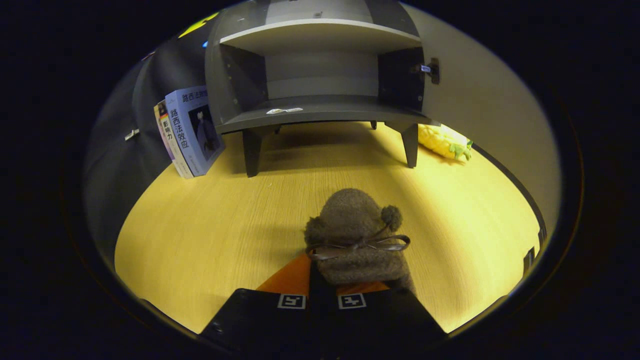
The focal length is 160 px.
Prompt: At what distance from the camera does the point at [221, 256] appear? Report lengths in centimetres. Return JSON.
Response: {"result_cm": 18.1}

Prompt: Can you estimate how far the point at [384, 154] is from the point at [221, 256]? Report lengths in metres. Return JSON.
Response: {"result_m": 0.410}

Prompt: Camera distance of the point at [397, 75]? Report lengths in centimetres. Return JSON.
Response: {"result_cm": 29.1}

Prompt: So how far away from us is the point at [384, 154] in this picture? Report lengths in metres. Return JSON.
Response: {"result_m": 0.377}

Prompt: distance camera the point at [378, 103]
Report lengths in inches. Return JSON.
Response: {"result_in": 12.0}

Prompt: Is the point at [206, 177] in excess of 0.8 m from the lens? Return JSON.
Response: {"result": false}

